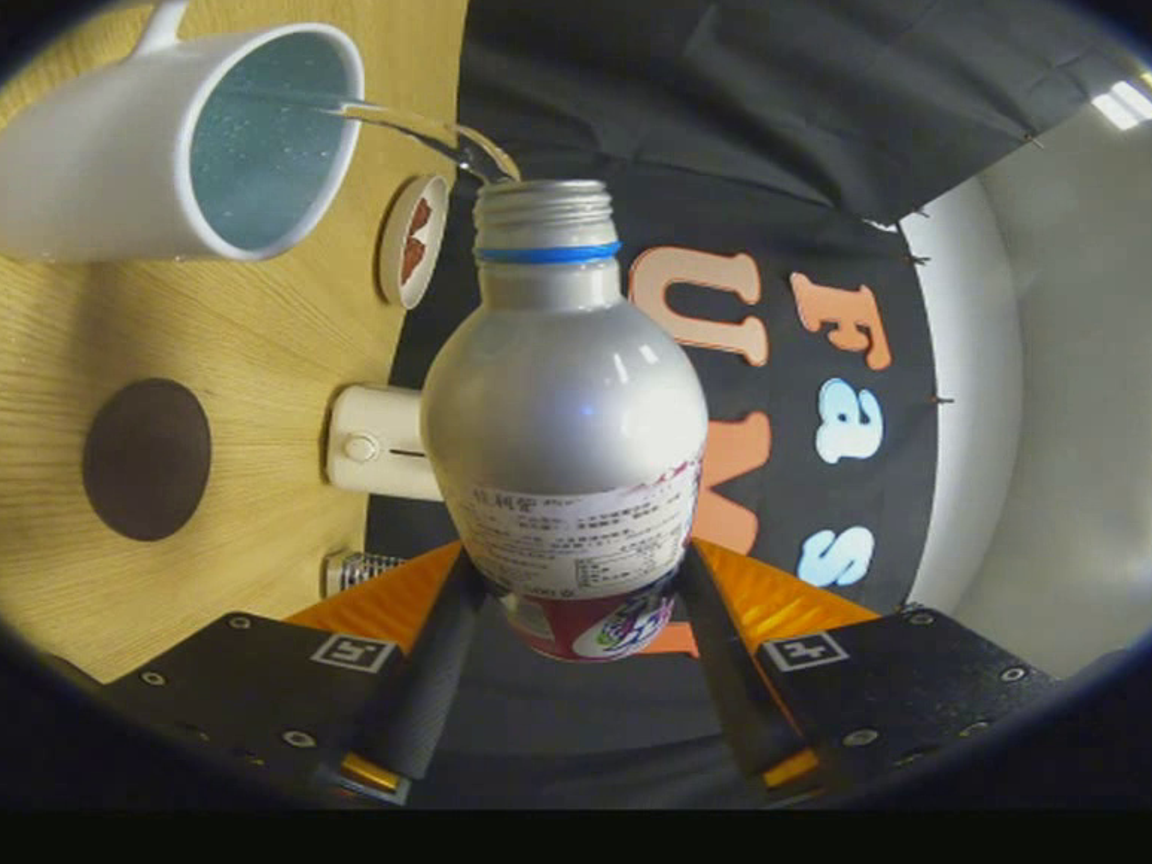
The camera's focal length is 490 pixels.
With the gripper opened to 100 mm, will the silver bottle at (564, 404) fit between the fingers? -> yep
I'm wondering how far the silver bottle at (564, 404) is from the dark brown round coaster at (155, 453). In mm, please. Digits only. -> 217
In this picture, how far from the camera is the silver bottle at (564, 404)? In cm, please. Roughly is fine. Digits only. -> 9
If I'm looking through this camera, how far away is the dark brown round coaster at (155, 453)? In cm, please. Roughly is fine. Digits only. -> 17
